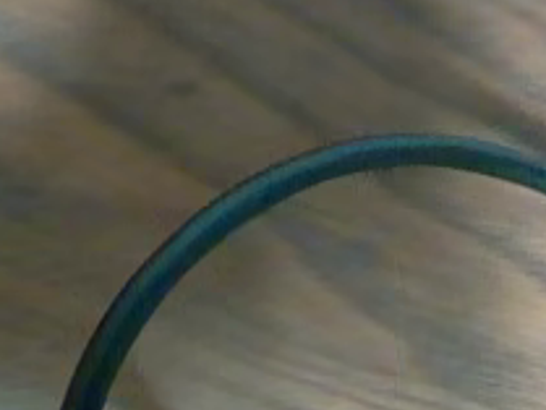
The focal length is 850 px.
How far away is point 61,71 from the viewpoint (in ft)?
0.389

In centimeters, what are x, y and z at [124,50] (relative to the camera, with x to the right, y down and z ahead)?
(-2.2, -2.2, 12.2)

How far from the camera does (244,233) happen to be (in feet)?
0.426

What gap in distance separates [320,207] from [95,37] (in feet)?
0.140

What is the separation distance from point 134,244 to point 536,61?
0.071 meters

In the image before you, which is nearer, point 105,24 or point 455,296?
point 105,24

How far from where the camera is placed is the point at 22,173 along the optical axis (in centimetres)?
11.7

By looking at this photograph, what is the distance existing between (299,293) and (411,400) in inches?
1.00

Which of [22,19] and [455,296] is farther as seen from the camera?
[455,296]

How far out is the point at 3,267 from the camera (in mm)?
117

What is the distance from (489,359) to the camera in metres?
0.146

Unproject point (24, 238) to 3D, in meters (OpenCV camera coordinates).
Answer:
(-0.035, 0.005, 0.118)

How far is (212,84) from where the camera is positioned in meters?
0.127

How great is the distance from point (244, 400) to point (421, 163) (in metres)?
0.046

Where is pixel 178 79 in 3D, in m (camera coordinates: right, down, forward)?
(-0.014, -0.018, 0.125)

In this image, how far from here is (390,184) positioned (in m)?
0.138

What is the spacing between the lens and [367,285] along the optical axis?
138 mm

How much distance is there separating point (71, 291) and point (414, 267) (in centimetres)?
5.4

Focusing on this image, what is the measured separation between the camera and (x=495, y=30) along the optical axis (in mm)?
144

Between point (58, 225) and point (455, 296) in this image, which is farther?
point (455, 296)
